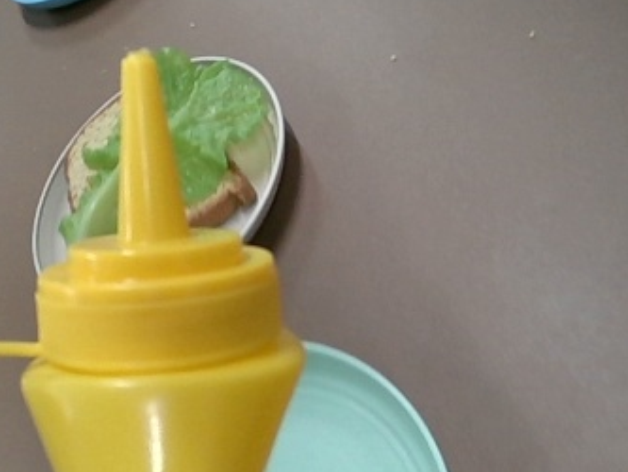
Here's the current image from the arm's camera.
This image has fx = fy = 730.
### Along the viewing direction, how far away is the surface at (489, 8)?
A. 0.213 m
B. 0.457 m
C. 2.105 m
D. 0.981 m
B

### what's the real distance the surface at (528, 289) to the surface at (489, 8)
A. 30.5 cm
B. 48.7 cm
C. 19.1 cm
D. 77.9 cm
C

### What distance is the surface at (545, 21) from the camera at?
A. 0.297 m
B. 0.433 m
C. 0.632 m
B

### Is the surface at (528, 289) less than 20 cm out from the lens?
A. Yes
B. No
B

